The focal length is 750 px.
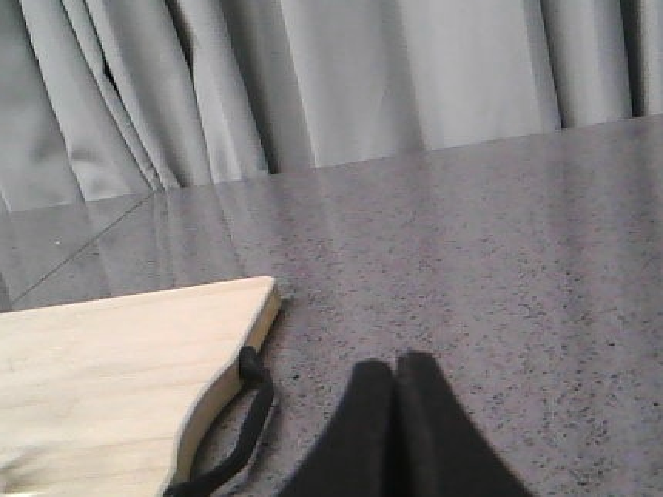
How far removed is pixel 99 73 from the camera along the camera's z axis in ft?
2.460

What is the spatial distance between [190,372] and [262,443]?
55mm

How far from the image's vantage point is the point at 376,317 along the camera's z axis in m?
0.410

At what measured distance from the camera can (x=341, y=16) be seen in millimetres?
708

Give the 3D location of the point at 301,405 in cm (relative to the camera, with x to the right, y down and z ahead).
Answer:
(-1.3, 7.0, 34.5)

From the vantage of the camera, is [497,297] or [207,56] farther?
[207,56]

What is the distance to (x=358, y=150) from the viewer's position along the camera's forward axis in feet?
2.488

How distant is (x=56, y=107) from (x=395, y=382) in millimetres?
759

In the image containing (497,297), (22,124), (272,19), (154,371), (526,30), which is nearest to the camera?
(154,371)

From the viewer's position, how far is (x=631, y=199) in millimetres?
496

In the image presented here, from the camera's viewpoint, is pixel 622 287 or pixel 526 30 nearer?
pixel 622 287

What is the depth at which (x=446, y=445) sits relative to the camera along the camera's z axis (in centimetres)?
8.8

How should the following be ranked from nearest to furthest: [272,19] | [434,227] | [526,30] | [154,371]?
1. [154,371]
2. [434,227]
3. [526,30]
4. [272,19]

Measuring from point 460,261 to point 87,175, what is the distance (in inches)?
19.41

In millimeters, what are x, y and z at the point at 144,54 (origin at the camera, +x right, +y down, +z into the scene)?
(-182, -190, 751)

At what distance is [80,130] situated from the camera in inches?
31.02

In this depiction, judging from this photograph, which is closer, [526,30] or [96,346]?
[96,346]

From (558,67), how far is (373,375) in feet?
2.169

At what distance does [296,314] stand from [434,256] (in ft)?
0.317

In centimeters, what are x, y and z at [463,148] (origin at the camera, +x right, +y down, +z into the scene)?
(12.8, -9.6, 71.9)

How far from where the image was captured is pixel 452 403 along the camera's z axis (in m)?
0.099

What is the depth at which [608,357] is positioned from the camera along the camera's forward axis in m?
0.324

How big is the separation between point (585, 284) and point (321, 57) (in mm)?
411
